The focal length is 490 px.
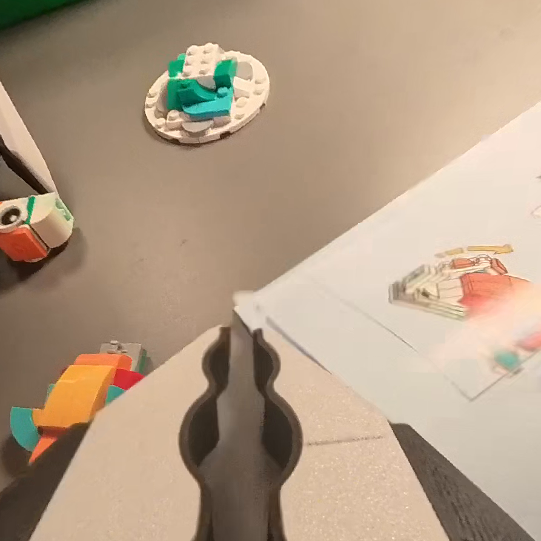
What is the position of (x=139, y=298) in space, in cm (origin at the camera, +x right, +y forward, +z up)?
(-5.5, 20.0, -1.4)

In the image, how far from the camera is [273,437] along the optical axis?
10.1 cm

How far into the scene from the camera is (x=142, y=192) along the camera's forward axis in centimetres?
23.8

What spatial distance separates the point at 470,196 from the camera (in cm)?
20.1

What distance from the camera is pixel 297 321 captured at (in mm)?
177

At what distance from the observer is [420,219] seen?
0.651ft

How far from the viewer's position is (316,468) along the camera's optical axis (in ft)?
0.264

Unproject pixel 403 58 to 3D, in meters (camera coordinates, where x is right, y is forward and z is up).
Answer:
(0.061, 0.265, 0.094)

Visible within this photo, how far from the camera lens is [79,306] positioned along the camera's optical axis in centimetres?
20.3

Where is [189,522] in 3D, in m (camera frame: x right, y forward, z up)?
(-0.013, 0.068, -0.039)

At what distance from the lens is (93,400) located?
142 millimetres

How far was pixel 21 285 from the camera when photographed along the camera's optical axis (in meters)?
0.215
